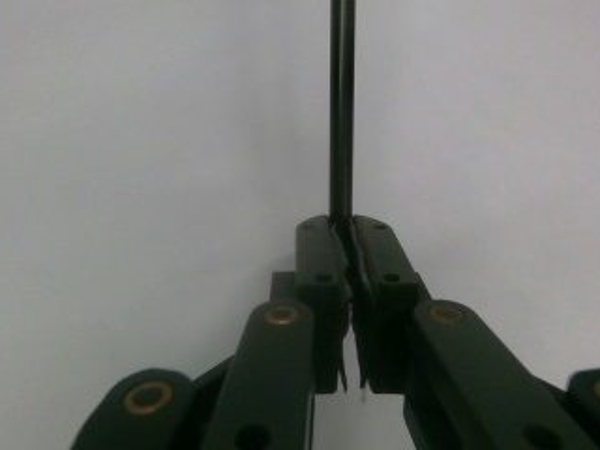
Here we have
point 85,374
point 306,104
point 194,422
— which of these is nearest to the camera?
point 194,422

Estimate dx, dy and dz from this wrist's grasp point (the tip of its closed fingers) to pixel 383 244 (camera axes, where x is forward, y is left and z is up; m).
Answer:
(-0.024, -0.008, 0.003)

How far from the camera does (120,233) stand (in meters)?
0.125

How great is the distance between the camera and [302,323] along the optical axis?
6.9 centimetres

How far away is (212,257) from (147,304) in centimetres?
2.4

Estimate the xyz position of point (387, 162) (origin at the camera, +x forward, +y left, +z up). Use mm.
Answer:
(142, -30, 22)

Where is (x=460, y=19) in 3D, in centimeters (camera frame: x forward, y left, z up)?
(15.4, -6.1, 7.9)

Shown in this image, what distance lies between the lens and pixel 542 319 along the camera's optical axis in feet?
0.469

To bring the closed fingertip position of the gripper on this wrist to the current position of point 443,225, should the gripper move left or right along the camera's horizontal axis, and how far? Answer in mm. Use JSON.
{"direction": "right", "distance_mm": 40}

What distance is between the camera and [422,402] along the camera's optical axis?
0.071 meters

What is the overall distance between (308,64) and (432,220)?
6.9cm

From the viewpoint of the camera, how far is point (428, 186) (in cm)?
14.3

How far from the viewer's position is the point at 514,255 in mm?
145

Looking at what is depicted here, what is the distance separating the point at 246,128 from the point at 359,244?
65 mm

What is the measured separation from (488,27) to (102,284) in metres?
0.166

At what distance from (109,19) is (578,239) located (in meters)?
0.182

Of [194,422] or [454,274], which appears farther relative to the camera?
[454,274]

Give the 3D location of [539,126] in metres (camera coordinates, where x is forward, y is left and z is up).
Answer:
(0.154, -0.091, 0.037)

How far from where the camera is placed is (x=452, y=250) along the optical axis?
14.1 centimetres

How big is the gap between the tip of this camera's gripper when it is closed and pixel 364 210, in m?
0.030

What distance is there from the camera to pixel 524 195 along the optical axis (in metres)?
0.149

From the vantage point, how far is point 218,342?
0.125 m

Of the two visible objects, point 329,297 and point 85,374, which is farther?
point 85,374

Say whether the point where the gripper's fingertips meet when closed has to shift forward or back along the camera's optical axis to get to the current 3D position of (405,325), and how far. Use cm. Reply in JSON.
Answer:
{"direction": "back", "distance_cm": 3.8}

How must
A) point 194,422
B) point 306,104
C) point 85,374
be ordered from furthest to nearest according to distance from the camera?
point 306,104
point 85,374
point 194,422

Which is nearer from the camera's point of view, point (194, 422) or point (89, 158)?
point (194, 422)
